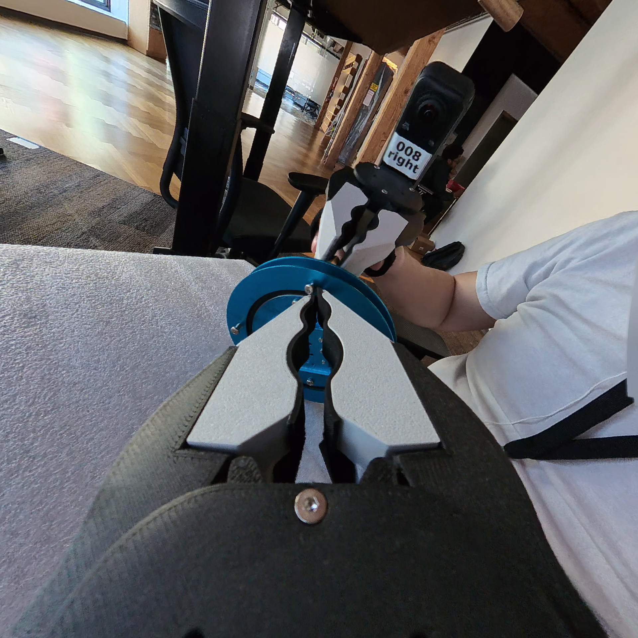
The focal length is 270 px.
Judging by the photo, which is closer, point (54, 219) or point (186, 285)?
point (186, 285)

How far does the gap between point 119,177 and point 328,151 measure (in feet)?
13.588

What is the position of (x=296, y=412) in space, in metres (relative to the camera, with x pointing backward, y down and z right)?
(-0.073, 0.025, -0.006)

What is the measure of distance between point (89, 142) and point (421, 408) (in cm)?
271.2

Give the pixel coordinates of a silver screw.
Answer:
[309,288]

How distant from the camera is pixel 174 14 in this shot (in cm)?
56.3

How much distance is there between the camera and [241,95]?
434 mm

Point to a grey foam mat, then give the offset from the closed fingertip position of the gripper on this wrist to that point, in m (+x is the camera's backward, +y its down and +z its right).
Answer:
[103, 328], offset (-0.041, 0.021, -0.155)

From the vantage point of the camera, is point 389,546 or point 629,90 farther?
point 629,90

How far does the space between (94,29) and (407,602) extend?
717.2 centimetres

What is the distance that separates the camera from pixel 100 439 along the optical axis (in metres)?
0.147

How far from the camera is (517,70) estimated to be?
172.04 inches

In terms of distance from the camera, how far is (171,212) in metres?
1.666

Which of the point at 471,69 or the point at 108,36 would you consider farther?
the point at 108,36

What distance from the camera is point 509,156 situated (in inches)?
115.65

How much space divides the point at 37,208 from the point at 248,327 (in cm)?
167.4

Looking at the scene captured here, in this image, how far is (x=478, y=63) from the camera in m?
4.336

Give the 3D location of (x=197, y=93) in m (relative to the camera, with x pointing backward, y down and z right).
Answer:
(-0.429, -0.362, -0.195)

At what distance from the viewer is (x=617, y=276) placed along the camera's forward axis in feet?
0.851
